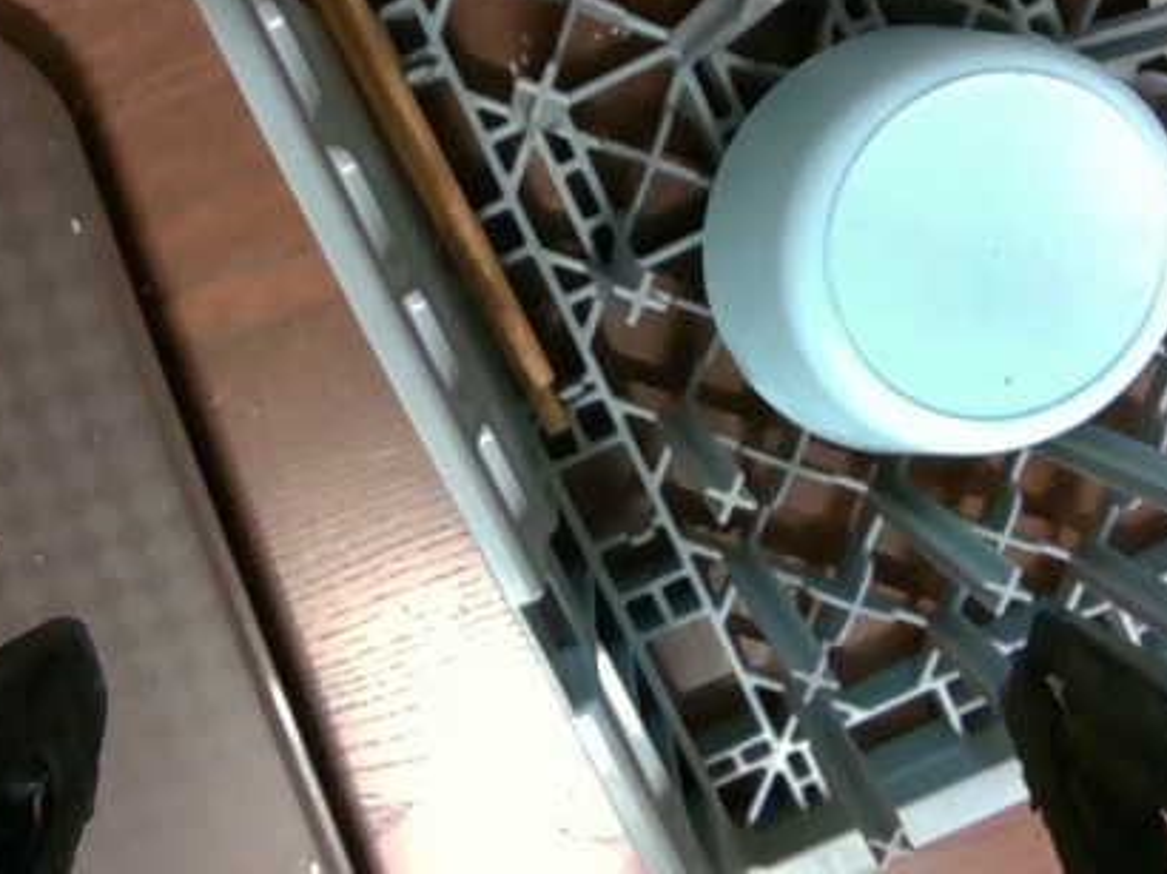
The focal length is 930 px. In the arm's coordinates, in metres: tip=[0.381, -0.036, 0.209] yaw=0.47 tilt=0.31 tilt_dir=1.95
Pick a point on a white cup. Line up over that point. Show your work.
White cup: at (943, 243)
Going straight down, the gripper lands at: (525, 398)
Error right in the image: about 0.095 m
Error up in the image: about 0.048 m
Image right, in the arm's axes = (cos(yaw), sin(yaw)) = (cos(0.47), sin(0.47)) = (0.892, 0.453)
Image up, in the arm's axes = (-sin(yaw), cos(yaw)) = (-0.453, 0.892)
Move = error right * image right + error up * image up = 0.095 * (0.892, 0.453) + 0.048 * (-0.453, 0.892) = (0.063, 0.086) m
Target = tip + move = (0.381, -0.036) + (0.063, 0.086) = (0.444, 0.050) m
Distance to move = sqrt(0.063^2 + 0.086^2) = 0.107 m
Already lined up (within 0.02 m)? 0.107 >= 0.02, so no
